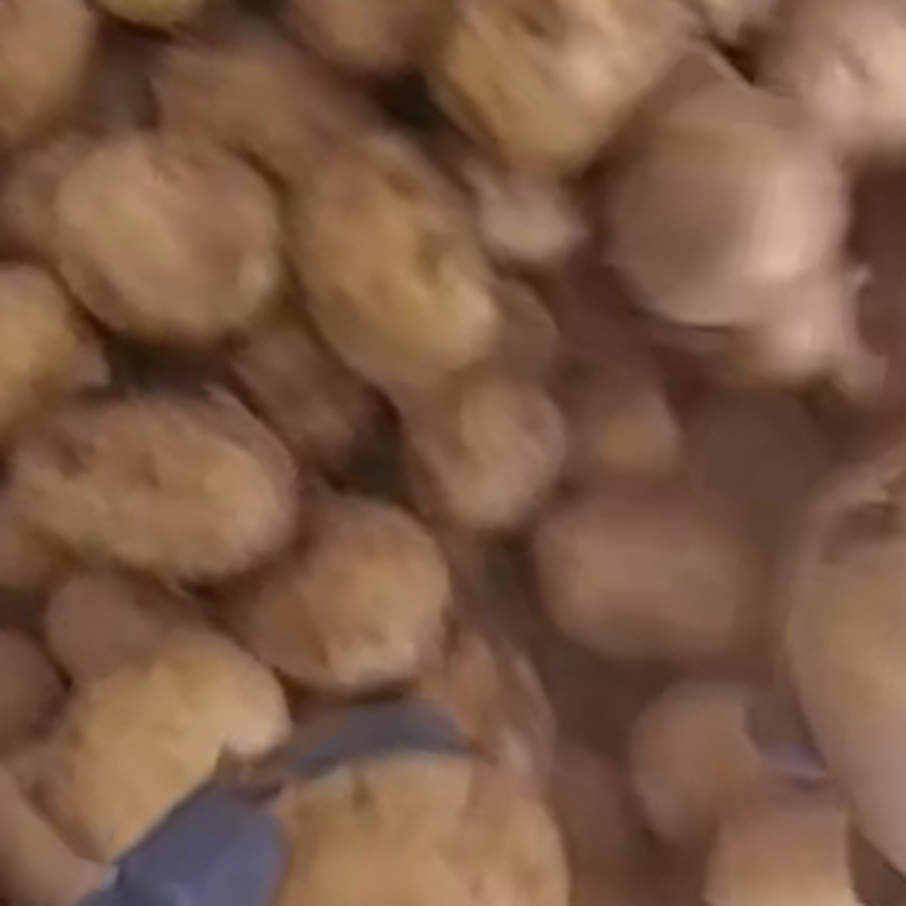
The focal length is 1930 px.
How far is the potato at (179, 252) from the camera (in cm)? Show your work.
Opposite edges: (47, 239), (283, 239)
True size ≈ 6.6 cm
Size in pixels = 283 - 47 = 236 px
Distance from the camera = focal length * true size / size in pixels = 1930 * 6.6 / 236 = 54.0 cm
